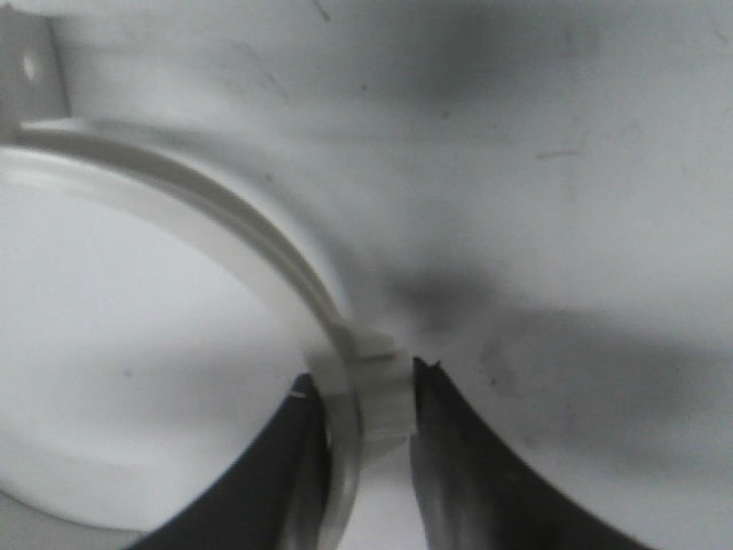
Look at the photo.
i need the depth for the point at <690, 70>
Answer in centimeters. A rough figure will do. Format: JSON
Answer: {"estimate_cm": 12}
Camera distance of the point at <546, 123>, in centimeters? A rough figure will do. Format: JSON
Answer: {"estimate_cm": 13}
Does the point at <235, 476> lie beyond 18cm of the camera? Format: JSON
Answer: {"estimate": false}
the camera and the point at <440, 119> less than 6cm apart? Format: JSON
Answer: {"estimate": false}
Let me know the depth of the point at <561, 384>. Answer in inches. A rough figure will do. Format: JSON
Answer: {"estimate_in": 6}
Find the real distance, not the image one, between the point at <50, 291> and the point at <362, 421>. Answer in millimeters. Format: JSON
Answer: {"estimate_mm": 81}
